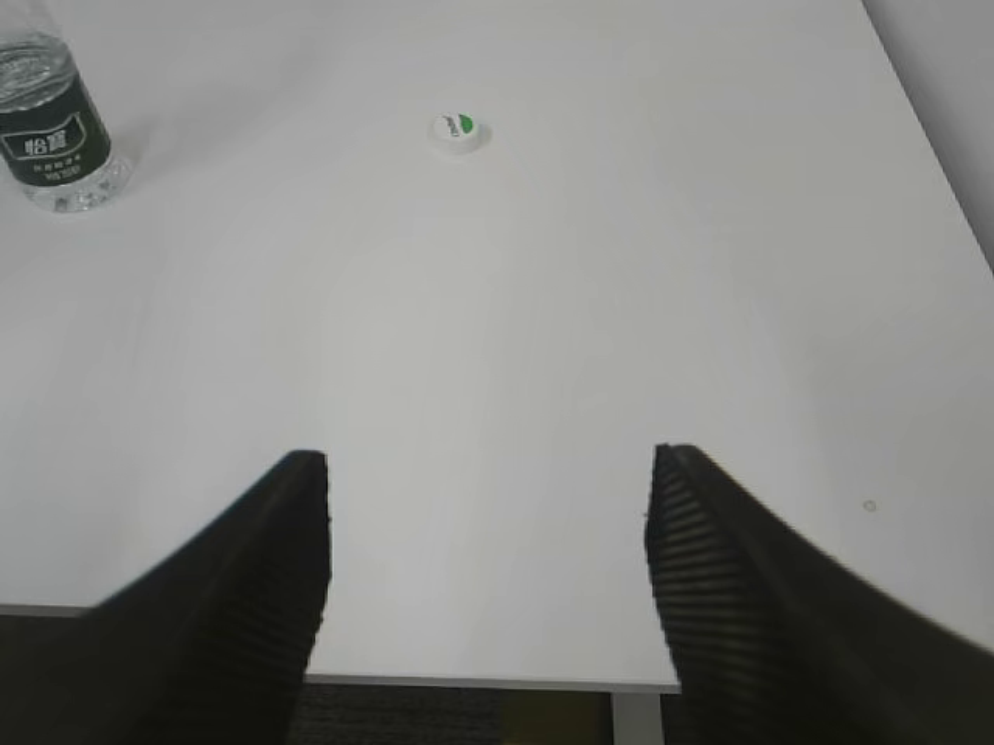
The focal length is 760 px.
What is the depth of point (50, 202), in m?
0.446
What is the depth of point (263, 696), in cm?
8.9
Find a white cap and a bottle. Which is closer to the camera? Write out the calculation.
White cap: pixel (457, 135), depth ~ 54.1 cm
Bottle: pixel (56, 151), depth ~ 41.3 cm
Depths: 41.3 < 54.1
Closer to the camera: bottle
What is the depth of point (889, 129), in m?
0.560
